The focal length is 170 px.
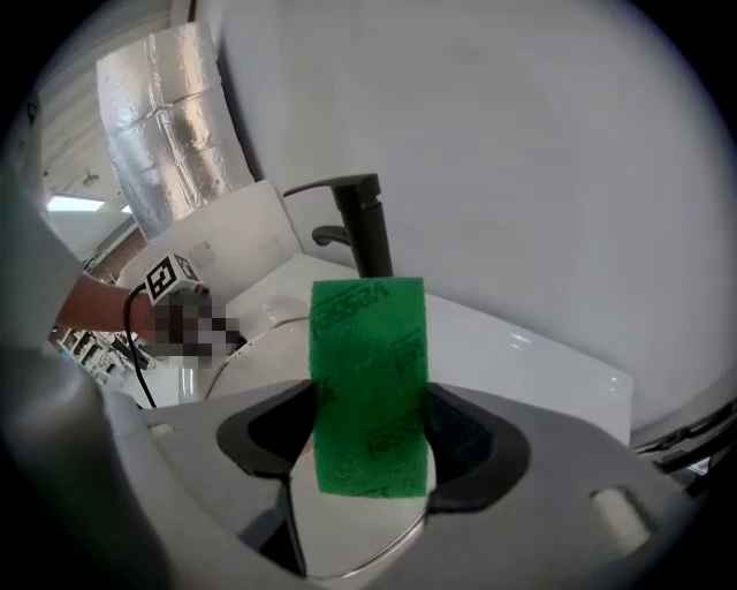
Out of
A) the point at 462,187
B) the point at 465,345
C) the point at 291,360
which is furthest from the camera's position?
the point at 291,360

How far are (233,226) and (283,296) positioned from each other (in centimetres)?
25.6

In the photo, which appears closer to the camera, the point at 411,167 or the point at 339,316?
the point at 339,316

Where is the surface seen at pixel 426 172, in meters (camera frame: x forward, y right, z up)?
(0.168, 0.064, 0.138)

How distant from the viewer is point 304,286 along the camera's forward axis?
14.16 inches

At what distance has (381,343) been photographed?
0.328ft

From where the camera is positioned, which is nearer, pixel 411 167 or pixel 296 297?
pixel 411 167

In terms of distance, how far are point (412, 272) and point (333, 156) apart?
0.233 metres

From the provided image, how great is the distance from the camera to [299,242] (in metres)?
0.508

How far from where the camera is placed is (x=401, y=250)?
264mm

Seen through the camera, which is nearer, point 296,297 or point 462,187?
point 462,187

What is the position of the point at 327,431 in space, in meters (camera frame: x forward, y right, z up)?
(0.093, -0.027, -0.088)

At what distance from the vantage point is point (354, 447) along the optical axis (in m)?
0.089

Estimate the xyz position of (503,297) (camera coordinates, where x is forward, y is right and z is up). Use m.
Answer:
(0.187, 0.168, -0.004)

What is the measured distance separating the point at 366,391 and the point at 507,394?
16.4 centimetres

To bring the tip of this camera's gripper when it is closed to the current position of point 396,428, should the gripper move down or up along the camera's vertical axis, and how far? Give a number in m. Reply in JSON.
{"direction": "down", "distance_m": 0.029}

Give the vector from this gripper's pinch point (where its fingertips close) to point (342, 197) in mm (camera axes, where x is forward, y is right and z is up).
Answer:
(30, -16, 136)

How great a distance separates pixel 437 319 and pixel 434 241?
10.4 cm

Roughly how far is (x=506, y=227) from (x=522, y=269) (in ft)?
0.161

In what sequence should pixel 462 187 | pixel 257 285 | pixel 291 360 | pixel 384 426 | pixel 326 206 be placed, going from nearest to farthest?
pixel 384 426 < pixel 462 187 < pixel 291 360 < pixel 326 206 < pixel 257 285

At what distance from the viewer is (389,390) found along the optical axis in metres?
0.096

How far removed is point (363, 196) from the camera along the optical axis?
0.439 ft

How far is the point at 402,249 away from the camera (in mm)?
261

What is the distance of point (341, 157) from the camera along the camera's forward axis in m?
0.229

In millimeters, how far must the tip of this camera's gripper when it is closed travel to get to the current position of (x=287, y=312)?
269

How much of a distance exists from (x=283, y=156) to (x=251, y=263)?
0.290 metres

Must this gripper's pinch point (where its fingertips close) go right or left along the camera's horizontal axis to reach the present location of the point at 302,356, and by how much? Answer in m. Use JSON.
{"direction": "left", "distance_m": 0.093}
